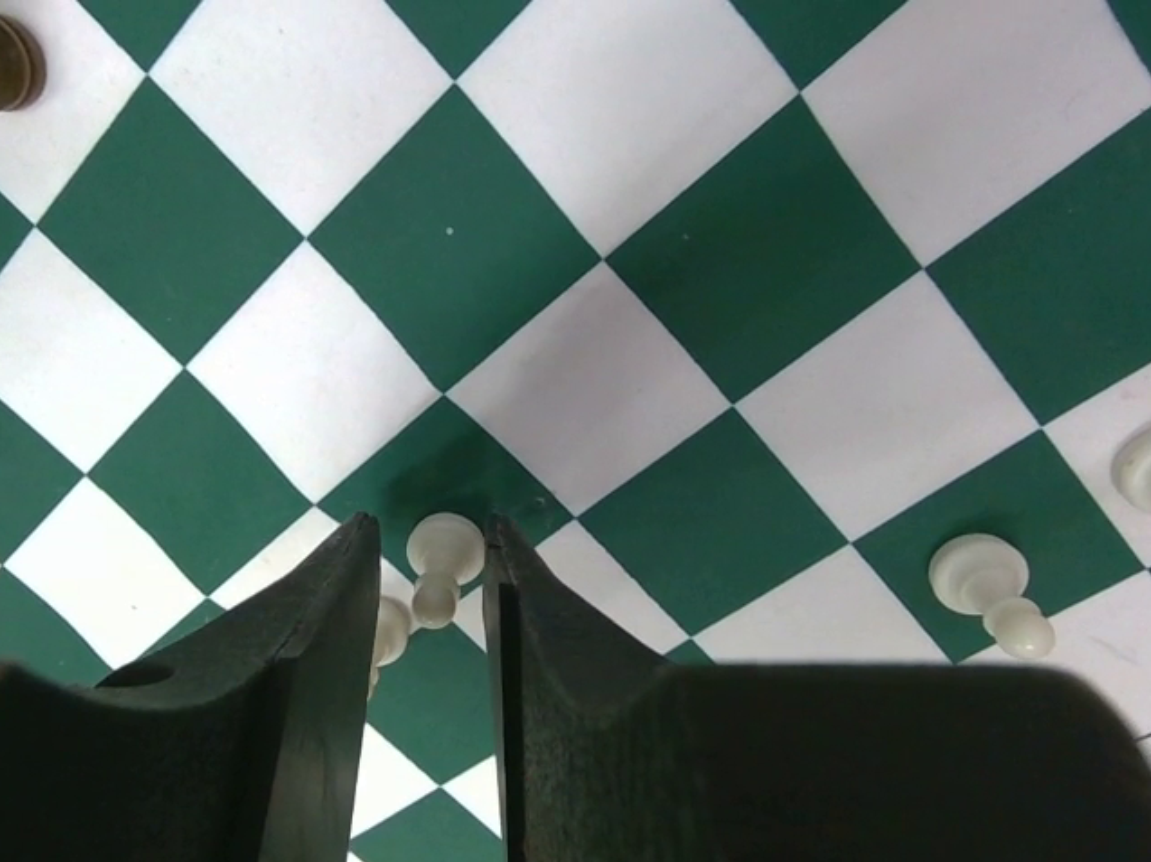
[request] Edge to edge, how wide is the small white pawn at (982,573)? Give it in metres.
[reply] Somewhere near 0.013 m.
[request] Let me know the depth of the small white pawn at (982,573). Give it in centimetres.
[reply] I'd say 13.8 cm.
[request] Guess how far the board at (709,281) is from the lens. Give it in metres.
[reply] 0.130 m.
